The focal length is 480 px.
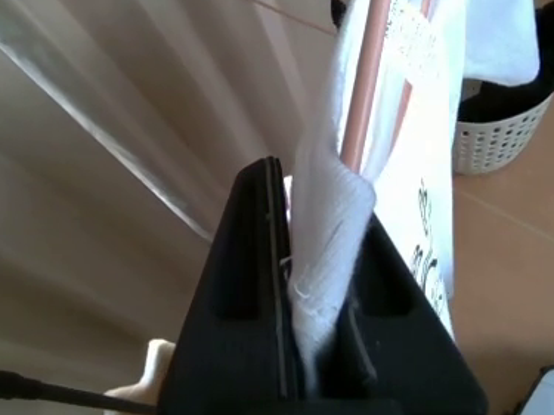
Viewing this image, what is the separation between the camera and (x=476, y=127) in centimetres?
118.4

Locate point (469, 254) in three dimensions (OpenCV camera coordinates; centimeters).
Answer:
(53.0, 12.9, 136.2)

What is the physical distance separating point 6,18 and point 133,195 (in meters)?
0.446

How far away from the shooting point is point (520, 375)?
1.204 meters

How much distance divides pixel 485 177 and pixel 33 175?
1.209 meters

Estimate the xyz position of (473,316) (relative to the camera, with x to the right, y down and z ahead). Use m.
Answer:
(0.513, 0.285, 1.292)

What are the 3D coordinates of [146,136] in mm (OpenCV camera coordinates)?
(-254, -140, 933)

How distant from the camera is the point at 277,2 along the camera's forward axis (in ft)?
3.485

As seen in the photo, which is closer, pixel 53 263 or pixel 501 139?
pixel 53 263

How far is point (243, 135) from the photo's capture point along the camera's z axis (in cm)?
123.1

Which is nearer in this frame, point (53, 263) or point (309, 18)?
point (53, 263)

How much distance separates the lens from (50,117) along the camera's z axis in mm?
780

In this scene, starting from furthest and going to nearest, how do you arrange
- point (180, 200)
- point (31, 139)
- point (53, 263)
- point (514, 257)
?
point (514, 257)
point (180, 200)
point (53, 263)
point (31, 139)

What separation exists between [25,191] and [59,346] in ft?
1.434

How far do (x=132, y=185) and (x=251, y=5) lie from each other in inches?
17.37

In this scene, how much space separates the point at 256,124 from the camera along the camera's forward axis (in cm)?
131.1

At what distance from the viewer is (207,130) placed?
110.6cm

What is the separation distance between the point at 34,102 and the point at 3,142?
0.085m

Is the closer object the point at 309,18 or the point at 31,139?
the point at 31,139

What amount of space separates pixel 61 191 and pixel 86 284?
254mm

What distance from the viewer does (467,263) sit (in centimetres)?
135.1

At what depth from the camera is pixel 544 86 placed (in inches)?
45.49

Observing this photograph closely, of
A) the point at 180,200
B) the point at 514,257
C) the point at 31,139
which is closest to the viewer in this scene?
the point at 31,139
